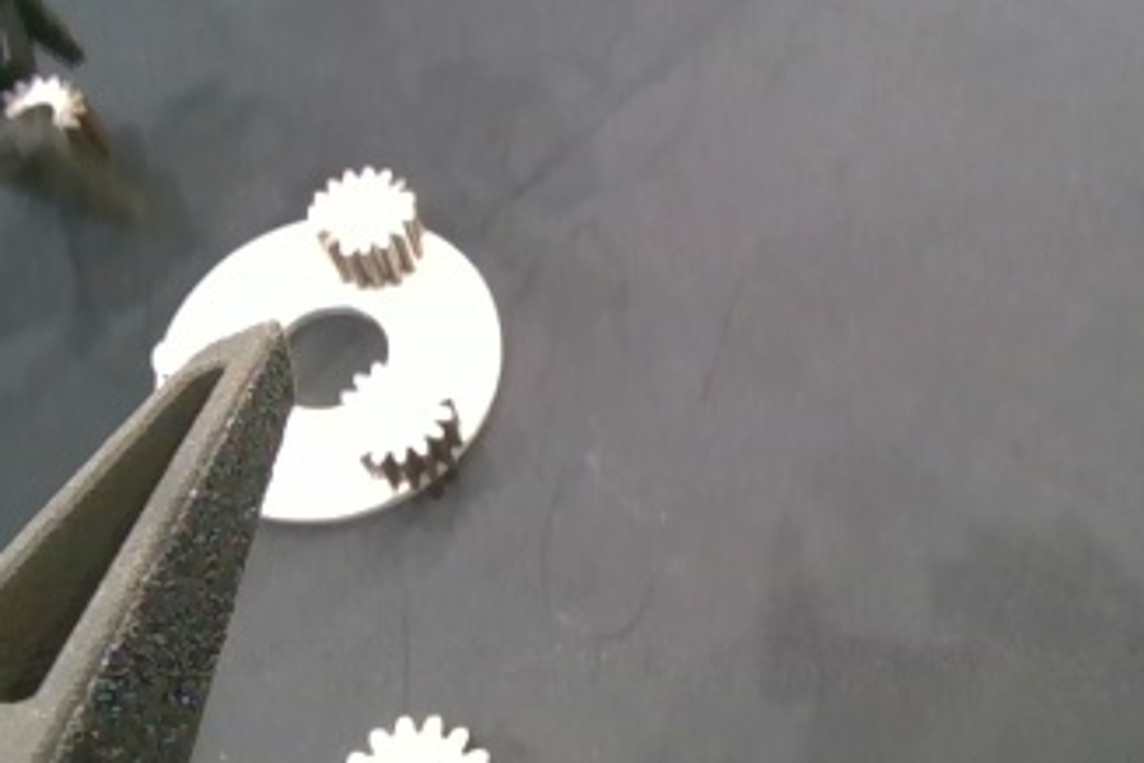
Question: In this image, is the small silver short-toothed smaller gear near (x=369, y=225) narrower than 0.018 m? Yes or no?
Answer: no

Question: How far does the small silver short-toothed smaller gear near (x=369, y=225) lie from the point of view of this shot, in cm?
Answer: Looks like 45.5 cm.

